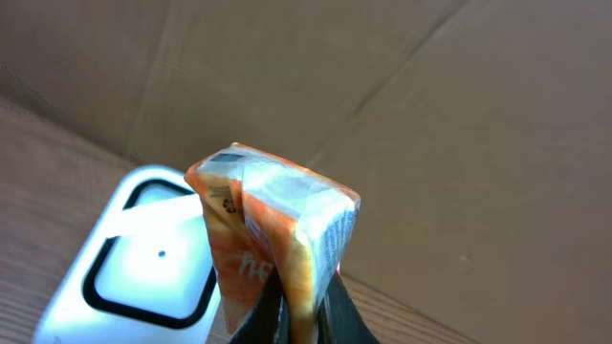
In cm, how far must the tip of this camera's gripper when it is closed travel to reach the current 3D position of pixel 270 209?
2.9

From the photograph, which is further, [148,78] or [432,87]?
[148,78]

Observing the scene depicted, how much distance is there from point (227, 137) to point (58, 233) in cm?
15.0

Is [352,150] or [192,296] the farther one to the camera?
[352,150]

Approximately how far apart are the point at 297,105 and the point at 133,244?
145mm

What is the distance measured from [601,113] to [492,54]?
81mm

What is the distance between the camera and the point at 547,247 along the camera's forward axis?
0.275 m

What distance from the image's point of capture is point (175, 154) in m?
0.294

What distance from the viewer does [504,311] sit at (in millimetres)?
355

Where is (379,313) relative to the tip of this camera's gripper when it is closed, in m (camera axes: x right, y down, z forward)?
(0.088, 0.131, 0.262)

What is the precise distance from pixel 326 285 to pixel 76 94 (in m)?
0.295

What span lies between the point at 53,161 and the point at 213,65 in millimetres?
171

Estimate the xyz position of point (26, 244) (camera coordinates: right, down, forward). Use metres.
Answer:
(-0.203, 0.054, 0.225)

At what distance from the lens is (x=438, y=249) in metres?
0.308

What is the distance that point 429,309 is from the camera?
384 mm

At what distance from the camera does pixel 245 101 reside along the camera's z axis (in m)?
0.242

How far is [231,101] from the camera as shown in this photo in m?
0.245

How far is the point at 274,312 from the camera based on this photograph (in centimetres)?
6.6

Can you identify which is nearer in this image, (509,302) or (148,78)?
(148,78)

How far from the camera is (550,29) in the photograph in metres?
0.169

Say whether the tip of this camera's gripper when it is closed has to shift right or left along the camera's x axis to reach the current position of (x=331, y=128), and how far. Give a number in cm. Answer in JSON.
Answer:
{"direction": "right", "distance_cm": 2.2}

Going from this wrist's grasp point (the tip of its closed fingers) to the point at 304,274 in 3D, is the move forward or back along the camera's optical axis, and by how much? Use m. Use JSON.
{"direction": "back", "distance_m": 0.018}

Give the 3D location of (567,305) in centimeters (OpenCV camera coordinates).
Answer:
(27.8, 14.2, 32.4)

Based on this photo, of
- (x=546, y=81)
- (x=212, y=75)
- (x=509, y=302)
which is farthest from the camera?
(x=509, y=302)

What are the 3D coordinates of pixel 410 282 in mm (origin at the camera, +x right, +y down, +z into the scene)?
(123, 128, 354)

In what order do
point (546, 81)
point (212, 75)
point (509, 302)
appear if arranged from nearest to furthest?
point (546, 81) < point (212, 75) < point (509, 302)

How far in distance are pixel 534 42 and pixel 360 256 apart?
0.244 meters
